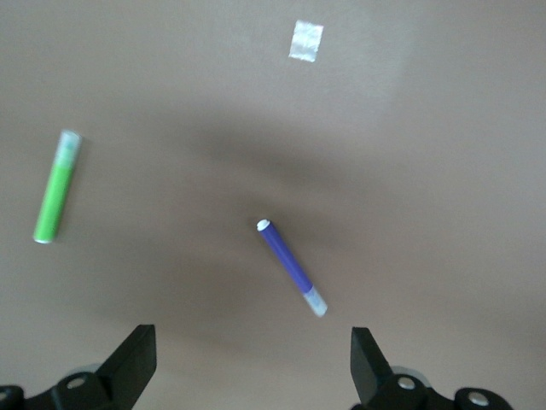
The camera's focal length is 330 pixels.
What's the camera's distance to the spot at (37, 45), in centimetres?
30.2 centimetres.
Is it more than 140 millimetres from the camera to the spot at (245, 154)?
Yes.
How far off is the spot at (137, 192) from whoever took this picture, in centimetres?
34.9 centimetres.
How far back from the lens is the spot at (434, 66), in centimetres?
29.8 centimetres.
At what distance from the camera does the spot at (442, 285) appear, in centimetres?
37.7 centimetres.
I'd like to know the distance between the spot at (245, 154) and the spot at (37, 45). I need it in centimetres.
21.3 centimetres.
